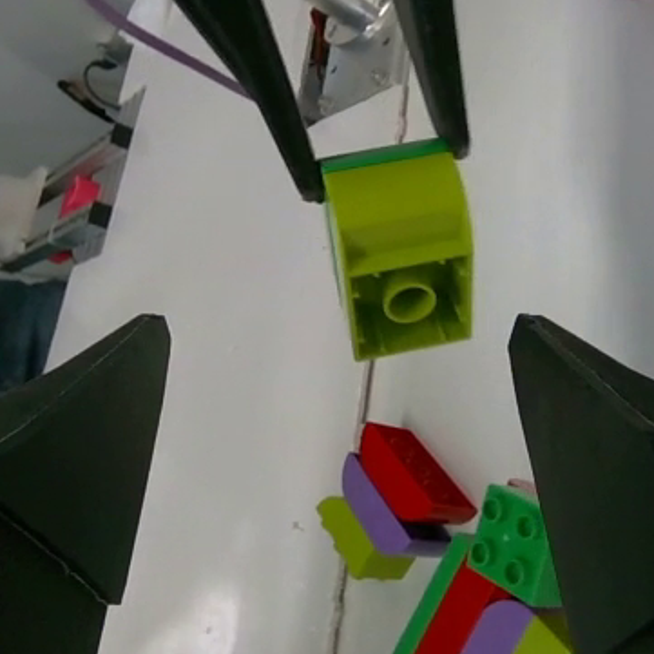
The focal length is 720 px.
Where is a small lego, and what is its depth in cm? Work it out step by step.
Location: (403, 470)
Edges: (364, 426), (444, 522)
Apparent span = √((444 − 364)² + (522 − 426)²) = 125 px
Actual span ≈ 6.2 cm
Depth = focal length × actual span / apparent span = 720 × 6.2 / 125 = 35.7 cm
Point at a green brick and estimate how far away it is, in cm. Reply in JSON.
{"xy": [511, 558], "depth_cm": 24.3}
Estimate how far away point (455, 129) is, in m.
0.170
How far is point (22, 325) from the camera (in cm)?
106.7
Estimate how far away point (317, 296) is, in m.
0.479
